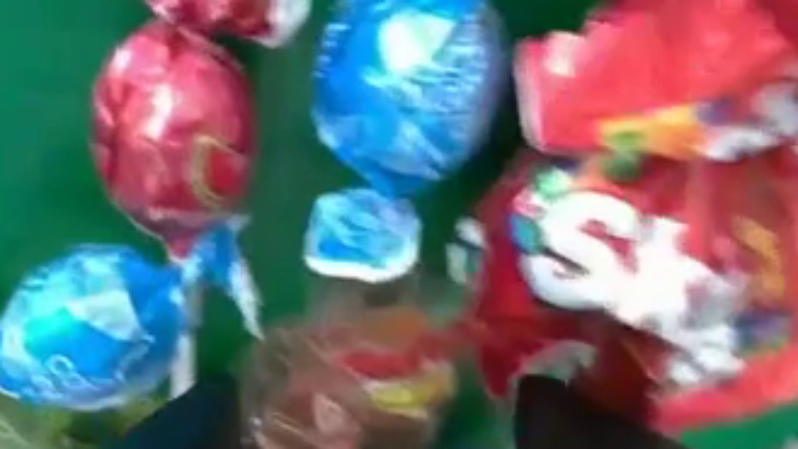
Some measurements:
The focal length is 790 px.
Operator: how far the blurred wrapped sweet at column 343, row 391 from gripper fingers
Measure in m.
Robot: 0.009
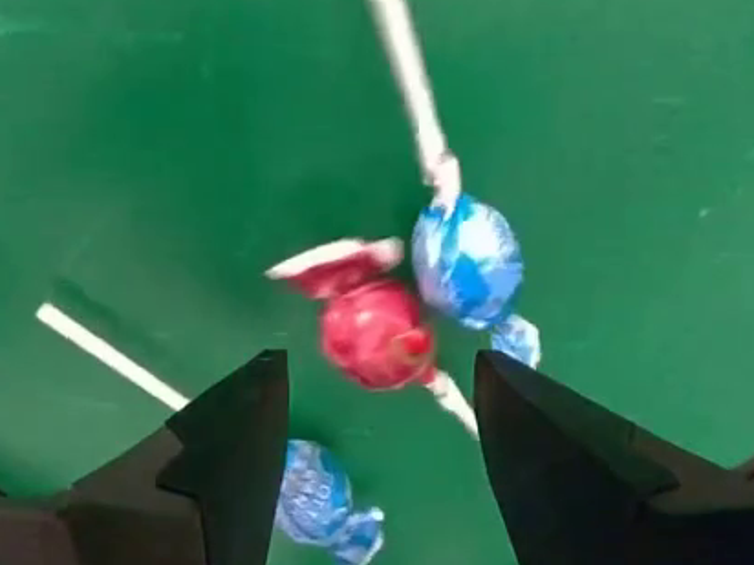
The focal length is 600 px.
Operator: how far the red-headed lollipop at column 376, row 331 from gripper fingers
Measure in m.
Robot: 0.010
